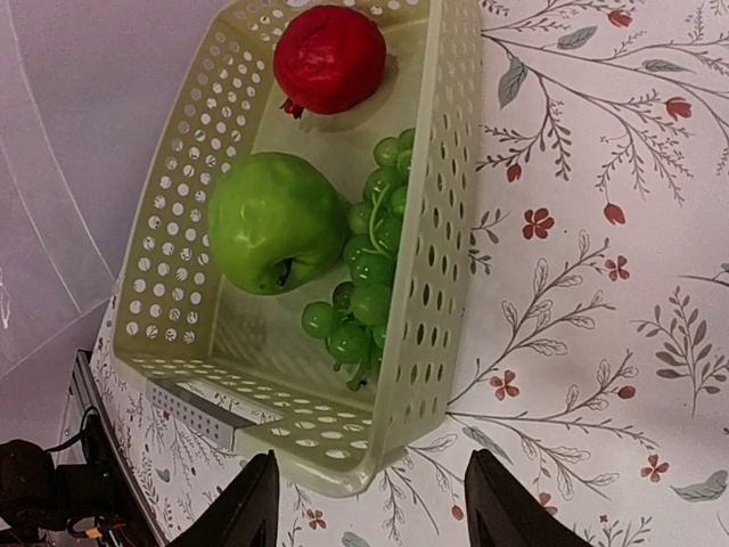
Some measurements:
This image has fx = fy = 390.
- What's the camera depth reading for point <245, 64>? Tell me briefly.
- 291 mm or so.
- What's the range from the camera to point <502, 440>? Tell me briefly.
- Its depth is about 162 mm.
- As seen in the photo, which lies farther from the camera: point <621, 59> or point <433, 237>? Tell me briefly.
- The more distant is point <621, 59>.
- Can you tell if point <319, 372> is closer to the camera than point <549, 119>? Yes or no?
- no
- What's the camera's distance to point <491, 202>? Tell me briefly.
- It's about 193 mm away.
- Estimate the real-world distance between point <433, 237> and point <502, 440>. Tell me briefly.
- Somewhere around 101 mm.
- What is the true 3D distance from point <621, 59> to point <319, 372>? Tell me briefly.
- roughly 256 mm
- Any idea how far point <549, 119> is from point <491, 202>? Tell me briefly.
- Roughly 59 mm.
